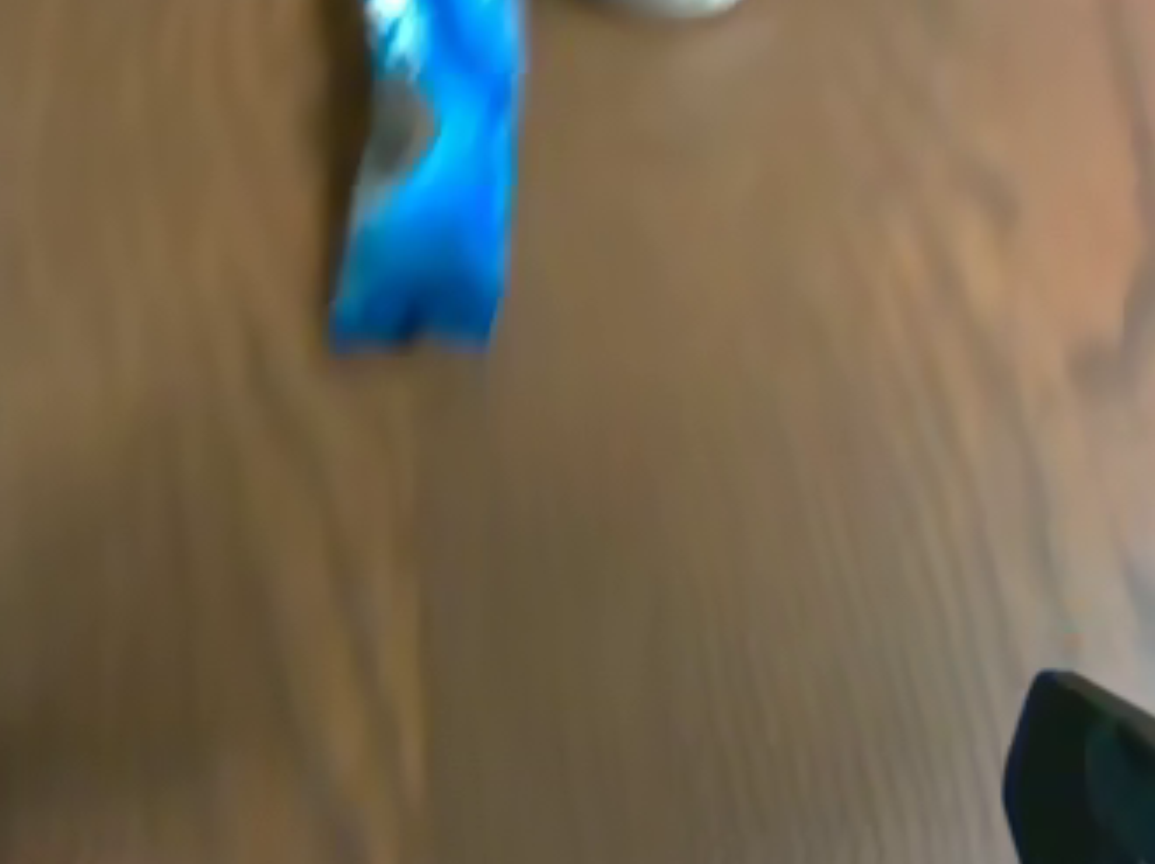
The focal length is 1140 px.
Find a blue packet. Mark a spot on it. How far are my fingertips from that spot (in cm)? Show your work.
Where the fingertips would meet: at (428, 779), depth ~ 9.5 cm
Blue packet: at (446, 29), depth ~ 33.5 cm
Forward = object depth - fingertip depth = 33.5 - 9.5 = 24.0 cm
Right of the fingertips ~ 0.5 cm
Down from the fingertips ~ -13.3 cm
Straight-line distance = sqrt(forward**2 + right**2 + down**2) = sqrt(24.0**2 + 0.5**2 + (-13.3)**2) = 27.4 cm
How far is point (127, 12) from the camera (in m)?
0.410
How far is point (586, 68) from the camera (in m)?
0.371
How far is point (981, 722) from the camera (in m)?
0.279
